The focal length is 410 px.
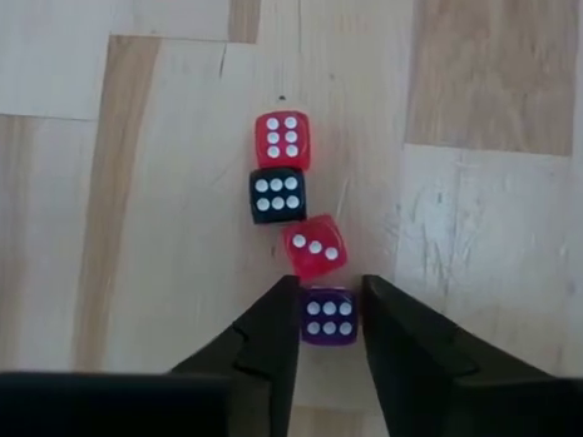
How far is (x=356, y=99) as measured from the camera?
11.5 cm

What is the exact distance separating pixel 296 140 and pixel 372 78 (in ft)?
0.105

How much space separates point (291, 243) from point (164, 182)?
42 millimetres

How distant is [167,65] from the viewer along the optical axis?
11.9 centimetres

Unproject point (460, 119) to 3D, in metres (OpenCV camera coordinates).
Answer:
(0.047, -0.027, 0.113)

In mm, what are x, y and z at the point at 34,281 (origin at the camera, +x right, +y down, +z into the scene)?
(-73, 18, 116)

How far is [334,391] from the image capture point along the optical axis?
110mm

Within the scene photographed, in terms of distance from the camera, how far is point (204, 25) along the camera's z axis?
0.391ft

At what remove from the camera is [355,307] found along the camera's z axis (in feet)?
0.342

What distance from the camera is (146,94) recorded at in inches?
4.68

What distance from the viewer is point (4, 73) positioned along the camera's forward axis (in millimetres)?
122

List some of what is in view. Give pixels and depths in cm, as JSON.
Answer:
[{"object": "tiny black die", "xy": [277, 193], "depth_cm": 10.1}, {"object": "tiny red die", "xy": [316, 247], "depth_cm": 10.2}, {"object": "tiny purple die", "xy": [329, 313], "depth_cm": 10.3}]

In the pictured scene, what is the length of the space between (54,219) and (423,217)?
0.104 metres

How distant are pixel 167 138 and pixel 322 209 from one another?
4.9cm

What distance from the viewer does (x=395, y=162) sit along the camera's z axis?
0.371 ft
